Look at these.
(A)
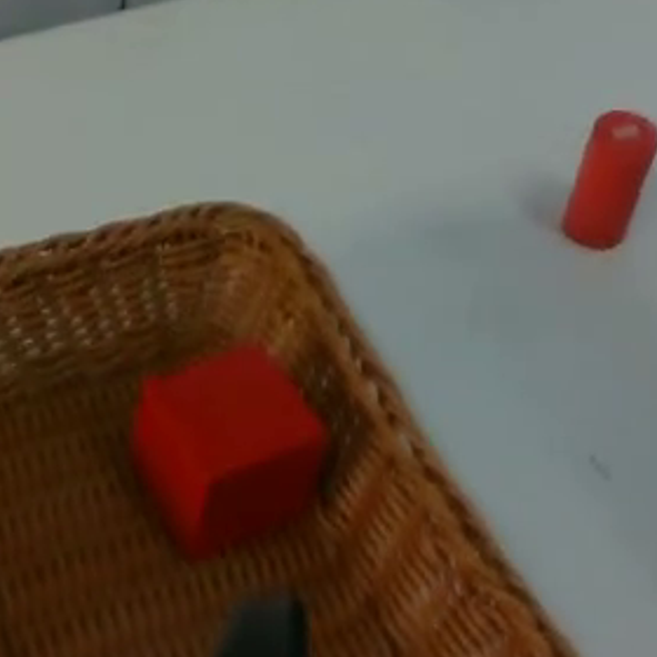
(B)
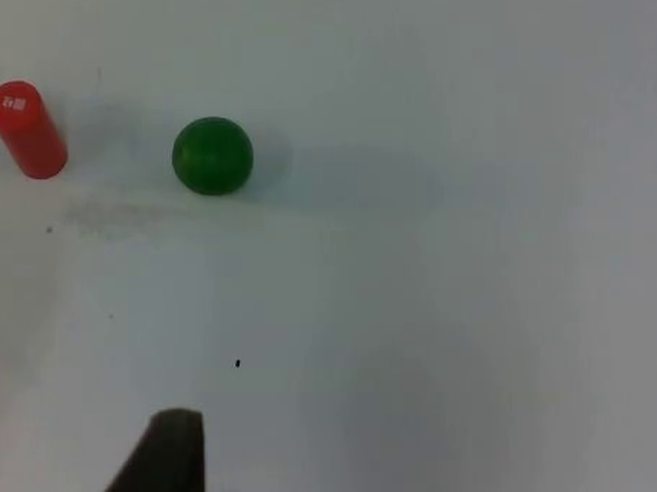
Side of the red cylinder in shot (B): left.
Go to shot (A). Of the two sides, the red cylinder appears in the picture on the right.
